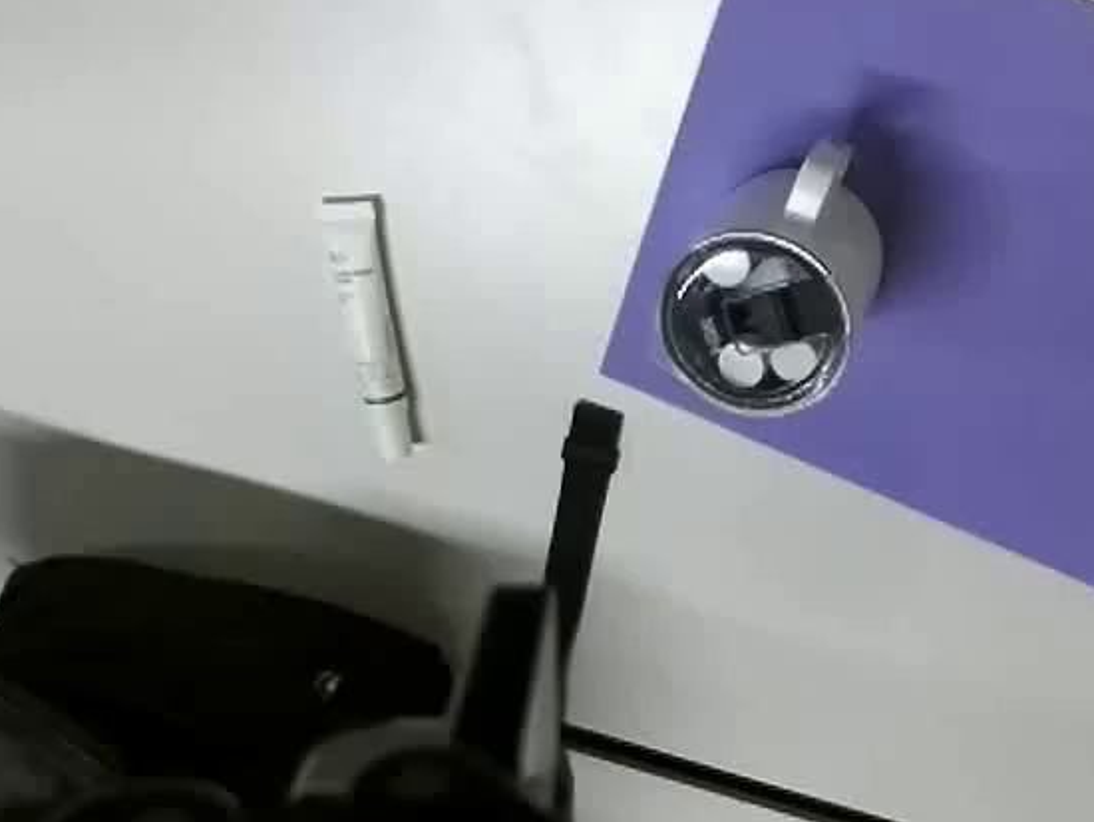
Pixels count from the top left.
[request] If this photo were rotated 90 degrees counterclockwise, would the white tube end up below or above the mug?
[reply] below
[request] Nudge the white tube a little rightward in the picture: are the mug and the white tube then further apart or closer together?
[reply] closer together
